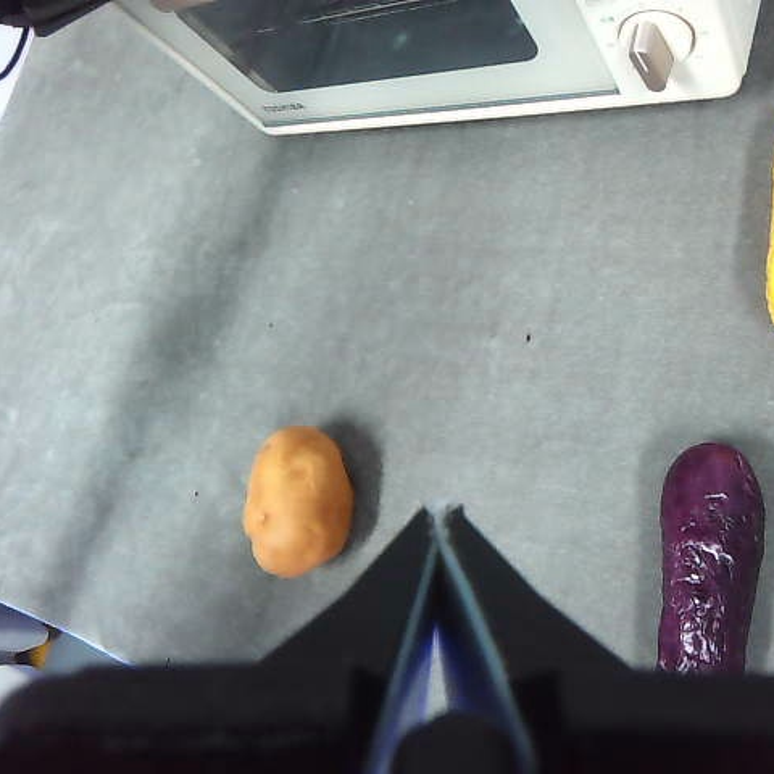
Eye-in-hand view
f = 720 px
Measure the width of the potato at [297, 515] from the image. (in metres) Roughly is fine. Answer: roughly 0.06 m
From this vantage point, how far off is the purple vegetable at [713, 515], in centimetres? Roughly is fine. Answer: 32 cm, roughly.
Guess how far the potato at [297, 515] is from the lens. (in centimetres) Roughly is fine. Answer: About 42 cm from the camera.
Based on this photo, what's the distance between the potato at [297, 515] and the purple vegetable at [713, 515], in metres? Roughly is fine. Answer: My estimate is 0.23 m.
